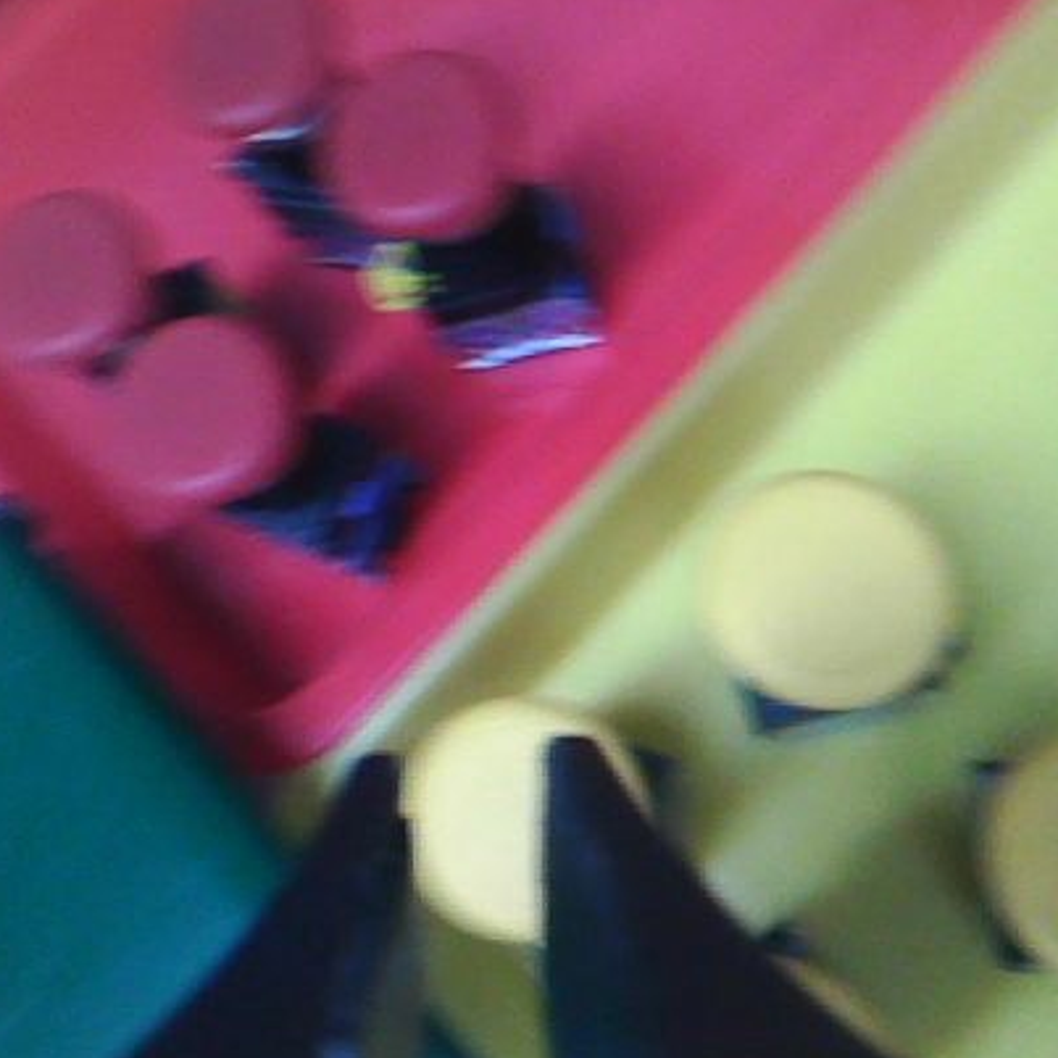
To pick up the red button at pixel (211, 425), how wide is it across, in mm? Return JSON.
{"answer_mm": 33}
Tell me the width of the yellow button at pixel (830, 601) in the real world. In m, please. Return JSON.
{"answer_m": 0.04}
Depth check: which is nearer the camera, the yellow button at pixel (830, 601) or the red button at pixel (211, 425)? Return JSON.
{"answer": "yellow button"}
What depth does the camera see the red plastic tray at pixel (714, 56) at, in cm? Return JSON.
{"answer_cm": 31}
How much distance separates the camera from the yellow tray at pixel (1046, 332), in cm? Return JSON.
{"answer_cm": 27}
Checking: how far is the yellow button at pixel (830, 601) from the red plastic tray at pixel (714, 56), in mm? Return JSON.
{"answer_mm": 171}
